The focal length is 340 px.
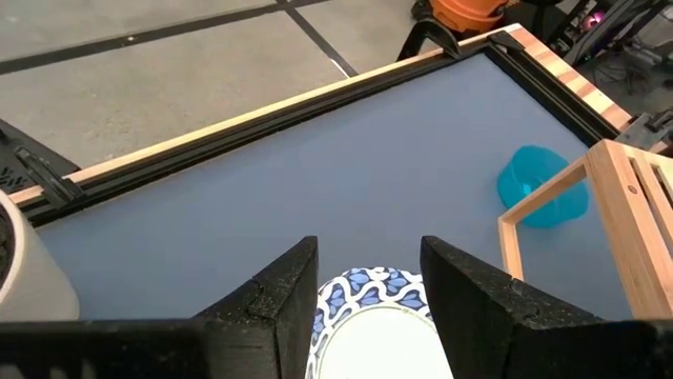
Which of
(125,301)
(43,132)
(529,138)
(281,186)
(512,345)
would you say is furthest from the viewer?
(43,132)

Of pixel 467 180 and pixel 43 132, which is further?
pixel 43 132

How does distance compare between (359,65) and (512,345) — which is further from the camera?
(359,65)

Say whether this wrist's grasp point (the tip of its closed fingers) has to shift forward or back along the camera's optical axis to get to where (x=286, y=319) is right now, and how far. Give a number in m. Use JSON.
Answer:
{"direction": "back", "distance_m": 0.045}

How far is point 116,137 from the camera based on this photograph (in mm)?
1352

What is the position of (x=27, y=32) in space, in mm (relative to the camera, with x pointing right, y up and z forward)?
(-1408, 728, 1527)

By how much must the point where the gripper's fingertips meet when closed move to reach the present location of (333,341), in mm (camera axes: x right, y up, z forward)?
(-15, -110, 186)

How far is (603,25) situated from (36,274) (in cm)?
223.6

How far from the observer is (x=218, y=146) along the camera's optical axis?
409 mm

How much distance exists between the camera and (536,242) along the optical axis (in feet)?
1.496

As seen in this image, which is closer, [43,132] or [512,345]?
[512,345]

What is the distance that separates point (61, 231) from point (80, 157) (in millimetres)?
1189

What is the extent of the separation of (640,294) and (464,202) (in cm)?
22.7

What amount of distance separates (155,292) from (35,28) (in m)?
1.928

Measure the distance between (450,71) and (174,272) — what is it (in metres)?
0.552

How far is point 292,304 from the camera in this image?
0.226 ft

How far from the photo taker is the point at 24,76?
140.2 centimetres

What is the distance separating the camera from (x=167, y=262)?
0.337m

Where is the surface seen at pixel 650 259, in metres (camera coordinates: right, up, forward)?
(0.235, -0.050, 0.255)

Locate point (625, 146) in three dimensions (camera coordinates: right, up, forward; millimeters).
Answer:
(276, 45, 325)

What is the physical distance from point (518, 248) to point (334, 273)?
0.246 m

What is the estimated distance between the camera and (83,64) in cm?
150.9

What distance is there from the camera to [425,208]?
44.5 centimetres

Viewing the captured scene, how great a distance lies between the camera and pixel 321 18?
214.3cm

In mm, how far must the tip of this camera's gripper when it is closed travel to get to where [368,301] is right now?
218

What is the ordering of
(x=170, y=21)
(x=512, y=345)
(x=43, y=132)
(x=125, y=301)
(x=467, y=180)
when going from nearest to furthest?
(x=512, y=345) → (x=125, y=301) → (x=467, y=180) → (x=43, y=132) → (x=170, y=21)

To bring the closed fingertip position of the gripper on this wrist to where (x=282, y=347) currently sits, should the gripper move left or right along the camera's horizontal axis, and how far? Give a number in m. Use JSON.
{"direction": "left", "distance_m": 0.021}
